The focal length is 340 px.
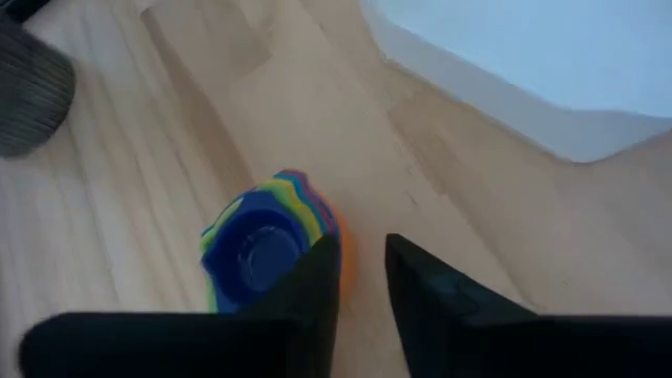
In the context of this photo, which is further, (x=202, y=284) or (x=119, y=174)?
(x=119, y=174)

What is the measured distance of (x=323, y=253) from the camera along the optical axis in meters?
0.09

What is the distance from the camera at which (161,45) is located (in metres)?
0.33

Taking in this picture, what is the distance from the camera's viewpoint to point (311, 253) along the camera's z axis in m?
0.09

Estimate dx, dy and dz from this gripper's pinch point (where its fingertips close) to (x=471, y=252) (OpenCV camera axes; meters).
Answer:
(0.072, 0.018, 0.099)

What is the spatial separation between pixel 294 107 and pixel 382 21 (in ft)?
0.31

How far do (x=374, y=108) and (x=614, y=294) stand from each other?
183 millimetres

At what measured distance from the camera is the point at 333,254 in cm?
8.6

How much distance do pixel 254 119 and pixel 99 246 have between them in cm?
17.3

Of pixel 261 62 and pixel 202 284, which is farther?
pixel 261 62

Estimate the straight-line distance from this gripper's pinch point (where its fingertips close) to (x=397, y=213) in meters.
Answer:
0.12

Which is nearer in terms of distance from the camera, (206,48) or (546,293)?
(546,293)

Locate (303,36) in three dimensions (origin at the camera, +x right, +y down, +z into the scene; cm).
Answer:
(-2.9, -13.1, 28.4)

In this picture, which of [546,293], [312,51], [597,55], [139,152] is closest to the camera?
[546,293]

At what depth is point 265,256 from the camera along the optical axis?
17.9cm

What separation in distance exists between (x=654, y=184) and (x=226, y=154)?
0.933ft

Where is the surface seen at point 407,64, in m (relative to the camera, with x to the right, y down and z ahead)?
(0.049, -0.090, 0.239)

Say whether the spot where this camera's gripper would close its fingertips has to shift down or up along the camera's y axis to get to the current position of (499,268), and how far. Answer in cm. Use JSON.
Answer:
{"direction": "down", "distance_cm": 2.6}

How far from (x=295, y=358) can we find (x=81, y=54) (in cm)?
45.2

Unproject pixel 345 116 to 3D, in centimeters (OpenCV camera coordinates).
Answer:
(0.6, -5.7, 25.5)

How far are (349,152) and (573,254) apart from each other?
6.00 inches

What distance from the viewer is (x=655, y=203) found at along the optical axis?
189mm

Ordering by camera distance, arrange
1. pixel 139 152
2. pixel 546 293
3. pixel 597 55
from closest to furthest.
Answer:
pixel 546 293
pixel 597 55
pixel 139 152

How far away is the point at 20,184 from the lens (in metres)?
0.33

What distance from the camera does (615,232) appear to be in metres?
0.19

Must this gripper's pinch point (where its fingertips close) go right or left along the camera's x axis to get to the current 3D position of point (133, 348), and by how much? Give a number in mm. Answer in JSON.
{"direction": "left", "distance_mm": 31}

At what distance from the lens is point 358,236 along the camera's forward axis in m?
0.23
